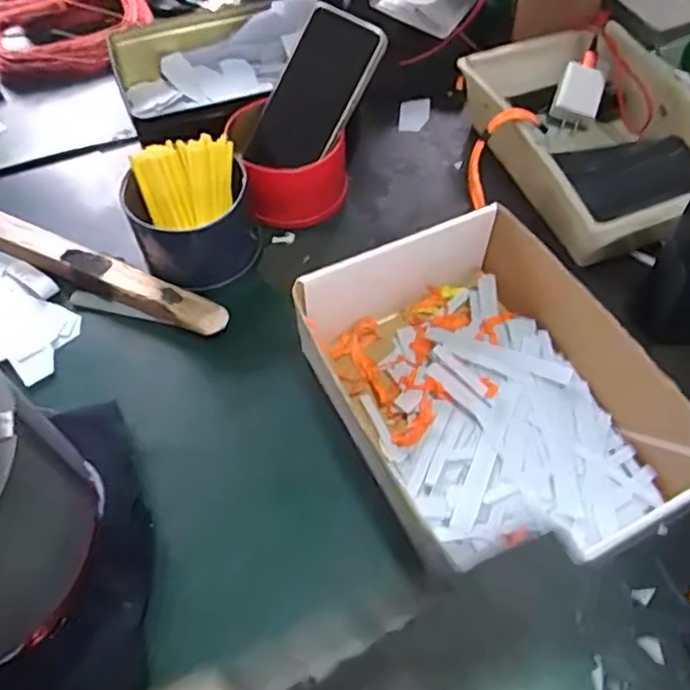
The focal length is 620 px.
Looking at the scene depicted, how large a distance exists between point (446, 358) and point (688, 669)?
0.243m

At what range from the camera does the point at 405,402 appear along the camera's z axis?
44.7cm

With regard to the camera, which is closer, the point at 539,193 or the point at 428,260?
the point at 428,260

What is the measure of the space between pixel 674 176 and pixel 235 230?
0.370m

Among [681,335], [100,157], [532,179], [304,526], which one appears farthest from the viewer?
[100,157]

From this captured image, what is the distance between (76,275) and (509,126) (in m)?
0.394

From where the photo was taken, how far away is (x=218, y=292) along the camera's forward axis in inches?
20.60

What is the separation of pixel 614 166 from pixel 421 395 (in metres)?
0.279

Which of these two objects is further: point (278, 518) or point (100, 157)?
point (100, 157)

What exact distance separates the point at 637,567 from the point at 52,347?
0.452 m

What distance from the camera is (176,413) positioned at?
471mm

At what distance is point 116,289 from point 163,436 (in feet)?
0.429

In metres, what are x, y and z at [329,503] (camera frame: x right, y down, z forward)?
(-0.010, 0.111, 0.434)

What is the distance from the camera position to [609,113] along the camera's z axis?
0.639 meters

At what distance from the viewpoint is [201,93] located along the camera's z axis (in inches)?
25.09

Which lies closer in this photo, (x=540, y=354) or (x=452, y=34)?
(x=540, y=354)

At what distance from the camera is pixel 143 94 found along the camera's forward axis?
64.4cm

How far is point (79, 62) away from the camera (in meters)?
0.691

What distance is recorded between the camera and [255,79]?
655 millimetres

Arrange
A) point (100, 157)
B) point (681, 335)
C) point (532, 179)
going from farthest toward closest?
point (100, 157) → point (532, 179) → point (681, 335)

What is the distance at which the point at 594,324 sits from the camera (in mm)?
422

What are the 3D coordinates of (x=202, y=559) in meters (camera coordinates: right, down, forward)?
(-0.096, 0.144, 0.419)

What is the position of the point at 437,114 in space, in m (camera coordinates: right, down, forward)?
(0.099, -0.245, 0.666)
